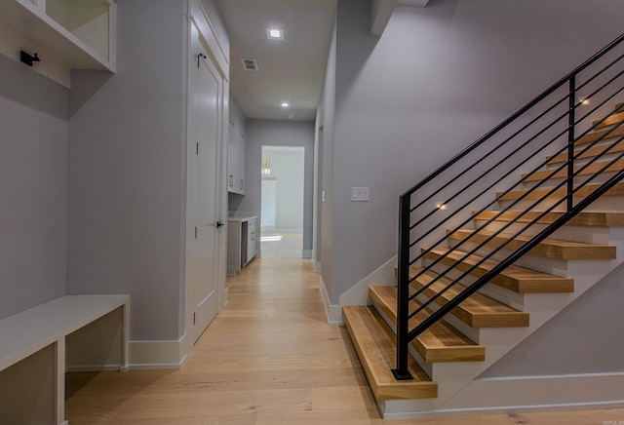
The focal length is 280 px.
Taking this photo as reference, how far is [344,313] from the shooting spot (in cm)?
254

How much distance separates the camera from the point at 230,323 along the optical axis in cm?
269

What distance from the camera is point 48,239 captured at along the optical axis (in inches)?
68.3

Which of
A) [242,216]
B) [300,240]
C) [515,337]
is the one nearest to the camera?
[515,337]

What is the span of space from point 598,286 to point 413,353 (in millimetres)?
1115

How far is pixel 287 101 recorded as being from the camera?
16.3 feet

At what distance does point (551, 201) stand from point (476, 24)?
5.95 feet

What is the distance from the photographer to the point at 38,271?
1672 mm

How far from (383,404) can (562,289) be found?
3.80ft

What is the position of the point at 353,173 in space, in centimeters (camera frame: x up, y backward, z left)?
(36, -264, -39)

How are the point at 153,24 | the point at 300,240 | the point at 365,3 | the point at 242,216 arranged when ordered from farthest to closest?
the point at 300,240 > the point at 242,216 > the point at 365,3 > the point at 153,24

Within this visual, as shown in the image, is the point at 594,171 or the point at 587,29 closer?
the point at 594,171

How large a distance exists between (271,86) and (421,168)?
9.28ft

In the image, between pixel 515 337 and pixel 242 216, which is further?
pixel 242 216

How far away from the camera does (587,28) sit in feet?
9.12

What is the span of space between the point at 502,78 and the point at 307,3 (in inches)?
78.4

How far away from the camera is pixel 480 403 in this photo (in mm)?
1578

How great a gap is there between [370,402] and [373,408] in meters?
0.06

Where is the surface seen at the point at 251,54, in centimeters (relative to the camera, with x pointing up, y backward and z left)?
(196, -351, 75)

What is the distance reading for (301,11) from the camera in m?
2.71

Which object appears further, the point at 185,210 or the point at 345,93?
the point at 345,93

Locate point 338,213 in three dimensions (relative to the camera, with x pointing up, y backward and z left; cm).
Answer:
(-1, -264, -25)

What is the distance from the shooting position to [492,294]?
1.82m
